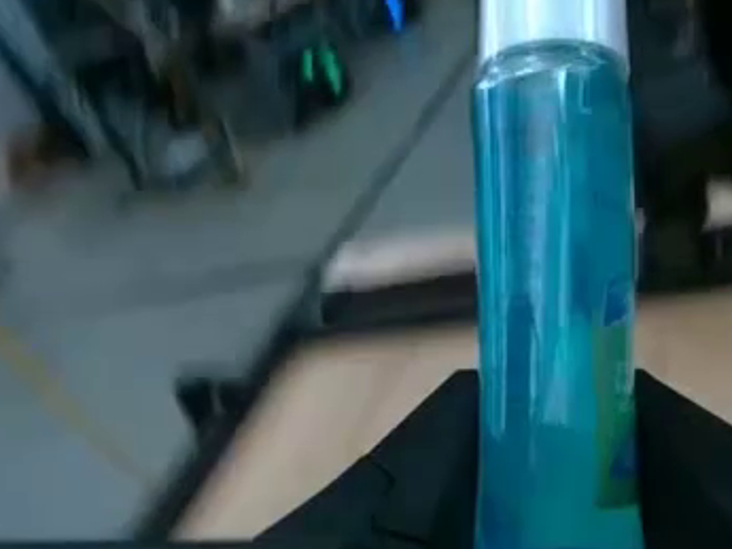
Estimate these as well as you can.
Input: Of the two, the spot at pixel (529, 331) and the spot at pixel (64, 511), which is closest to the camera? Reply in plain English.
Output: Going with the spot at pixel (529, 331).
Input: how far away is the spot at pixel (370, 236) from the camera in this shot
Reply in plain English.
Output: 2.94m from the camera.
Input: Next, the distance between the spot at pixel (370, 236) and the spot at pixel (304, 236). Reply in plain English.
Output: The distance is about 0.42m.
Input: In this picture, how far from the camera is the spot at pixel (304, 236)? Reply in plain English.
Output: Around 3.24m.
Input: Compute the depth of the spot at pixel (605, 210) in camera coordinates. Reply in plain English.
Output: 0.09m or so.
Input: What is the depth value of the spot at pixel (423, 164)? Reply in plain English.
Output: About 3.44m.
